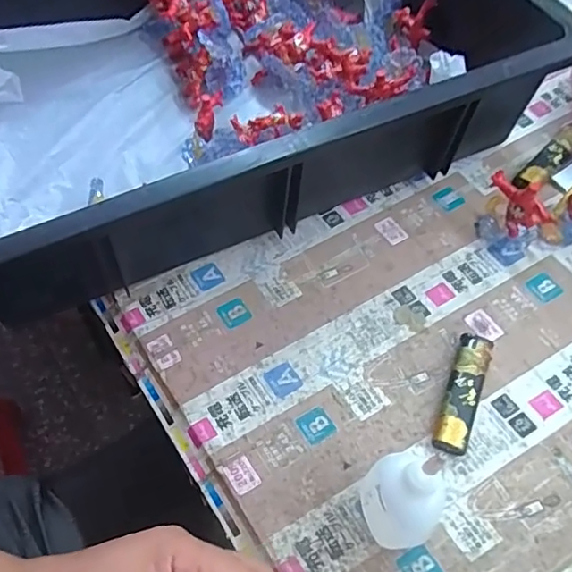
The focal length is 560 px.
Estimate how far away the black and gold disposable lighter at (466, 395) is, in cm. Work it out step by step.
Endpoints: (477, 335), (445, 455)
Actual size ≈ 7.6 cm
Apparent size = √((477 - 445)² + (455 - 335)²) = 124 px
Distance = focal length × actual size / apparent size = 560 × 7.6 / 124 = 34.3 cm
